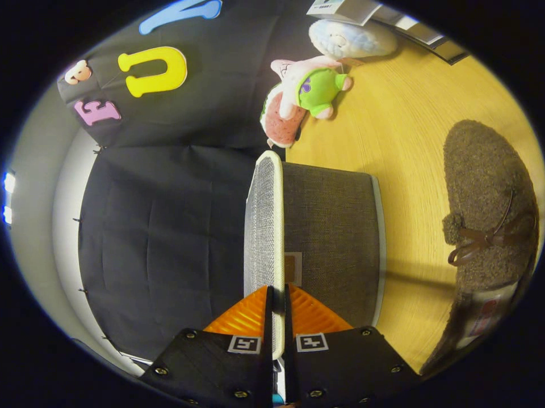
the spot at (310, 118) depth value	491 millimetres
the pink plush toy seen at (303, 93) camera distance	308 millimetres
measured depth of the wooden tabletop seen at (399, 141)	195 millimetres
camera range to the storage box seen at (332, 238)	186 millimetres
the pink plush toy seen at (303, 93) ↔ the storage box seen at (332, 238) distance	321 millimetres
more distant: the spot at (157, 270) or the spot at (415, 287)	the spot at (157, 270)
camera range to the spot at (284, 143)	617 millimetres
